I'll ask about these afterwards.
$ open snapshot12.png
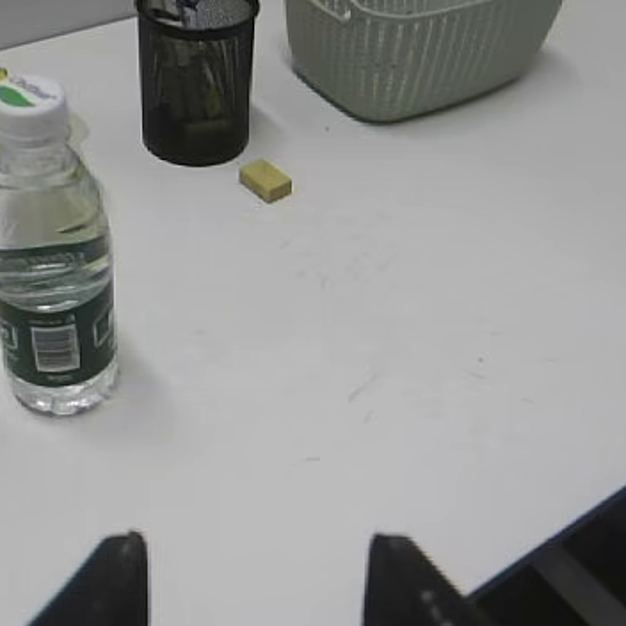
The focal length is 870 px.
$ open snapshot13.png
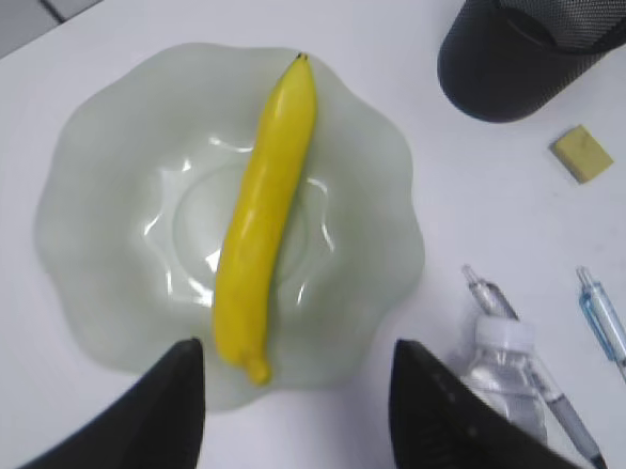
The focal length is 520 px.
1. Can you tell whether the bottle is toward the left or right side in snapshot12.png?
left
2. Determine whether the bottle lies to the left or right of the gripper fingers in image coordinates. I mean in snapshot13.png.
right
